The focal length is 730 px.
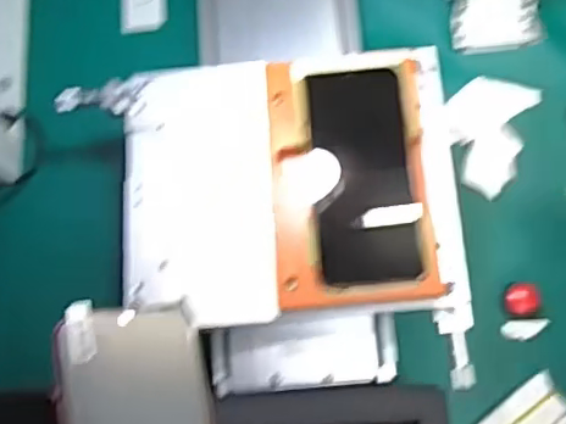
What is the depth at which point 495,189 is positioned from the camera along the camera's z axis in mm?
627

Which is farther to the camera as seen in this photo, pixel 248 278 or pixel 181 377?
pixel 248 278

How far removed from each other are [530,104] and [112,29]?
1.294 feet

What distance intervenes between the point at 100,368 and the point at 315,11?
0.362m

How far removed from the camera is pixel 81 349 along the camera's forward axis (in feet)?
1.294

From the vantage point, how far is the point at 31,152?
68.4cm

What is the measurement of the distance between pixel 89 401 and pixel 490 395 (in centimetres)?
33.5

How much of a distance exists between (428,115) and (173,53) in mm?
280

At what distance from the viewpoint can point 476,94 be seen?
2.135ft

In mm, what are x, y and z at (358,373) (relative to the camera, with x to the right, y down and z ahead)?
(54, 116, 531)

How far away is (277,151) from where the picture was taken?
524mm

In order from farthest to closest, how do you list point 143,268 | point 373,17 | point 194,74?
point 373,17 → point 194,74 → point 143,268

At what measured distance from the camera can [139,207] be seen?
546 mm

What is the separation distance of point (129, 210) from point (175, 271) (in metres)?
0.056

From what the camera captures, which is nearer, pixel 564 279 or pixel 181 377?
pixel 181 377

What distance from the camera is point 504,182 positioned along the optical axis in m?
0.630

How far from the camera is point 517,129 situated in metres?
0.643

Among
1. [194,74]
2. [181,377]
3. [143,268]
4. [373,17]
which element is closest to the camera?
[181,377]

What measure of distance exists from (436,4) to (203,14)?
215mm

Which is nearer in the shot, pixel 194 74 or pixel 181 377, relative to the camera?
pixel 181 377

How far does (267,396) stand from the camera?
51.4 cm

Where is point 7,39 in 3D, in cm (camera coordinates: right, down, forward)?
(-26.3, -16.6, 70.7)

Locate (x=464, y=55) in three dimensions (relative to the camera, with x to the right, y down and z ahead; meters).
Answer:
(0.167, -0.145, 0.665)
